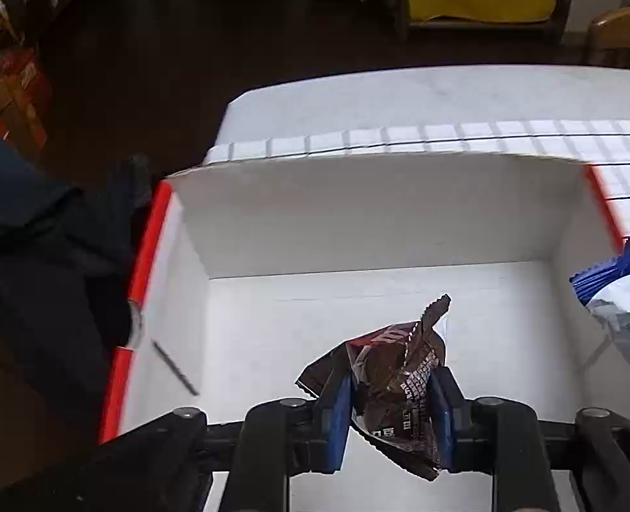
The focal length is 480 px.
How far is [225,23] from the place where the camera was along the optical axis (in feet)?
7.389

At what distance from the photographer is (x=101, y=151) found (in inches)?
67.49

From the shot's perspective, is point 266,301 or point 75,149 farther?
point 75,149

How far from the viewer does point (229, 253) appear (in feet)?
1.155

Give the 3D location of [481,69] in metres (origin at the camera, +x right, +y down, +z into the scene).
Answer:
(0.195, -0.228, 0.532)

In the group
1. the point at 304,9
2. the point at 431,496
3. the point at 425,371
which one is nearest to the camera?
the point at 425,371

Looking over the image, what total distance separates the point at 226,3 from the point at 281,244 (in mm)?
2537

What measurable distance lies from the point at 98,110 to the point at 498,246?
2000 millimetres

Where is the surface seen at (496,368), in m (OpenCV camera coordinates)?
(0.121, 0.076, 0.305)

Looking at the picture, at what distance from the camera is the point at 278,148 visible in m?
0.467

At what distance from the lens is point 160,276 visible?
273 millimetres

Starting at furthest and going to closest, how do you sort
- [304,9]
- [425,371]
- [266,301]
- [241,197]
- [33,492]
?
[304,9] → [266,301] → [241,197] → [425,371] → [33,492]

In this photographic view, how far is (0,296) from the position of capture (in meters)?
0.596

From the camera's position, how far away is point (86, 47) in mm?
2354

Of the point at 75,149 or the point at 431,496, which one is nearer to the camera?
the point at 431,496

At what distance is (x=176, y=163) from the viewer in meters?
1.605

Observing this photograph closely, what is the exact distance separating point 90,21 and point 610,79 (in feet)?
10.036

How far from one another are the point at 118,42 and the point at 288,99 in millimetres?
2308

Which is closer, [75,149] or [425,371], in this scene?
[425,371]

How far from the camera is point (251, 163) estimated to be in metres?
0.294

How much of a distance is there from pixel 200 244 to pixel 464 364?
203 mm

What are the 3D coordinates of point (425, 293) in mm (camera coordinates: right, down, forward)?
(81, 27, 347)

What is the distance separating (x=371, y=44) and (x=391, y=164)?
1.858m
